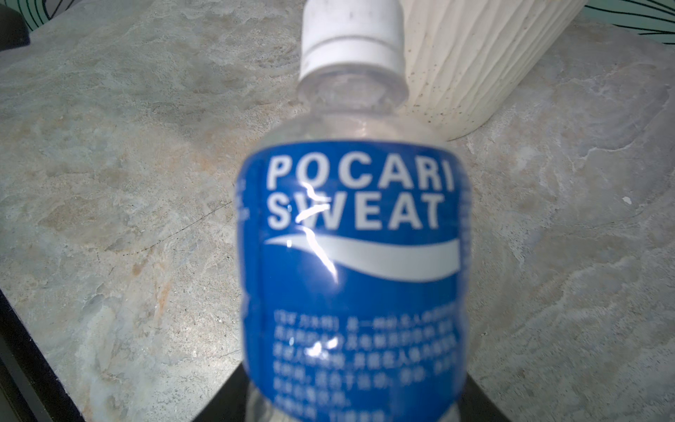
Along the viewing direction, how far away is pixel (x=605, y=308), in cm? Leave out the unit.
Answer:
21
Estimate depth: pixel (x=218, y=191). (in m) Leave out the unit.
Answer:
0.27
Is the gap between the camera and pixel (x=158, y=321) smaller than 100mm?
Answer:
No.
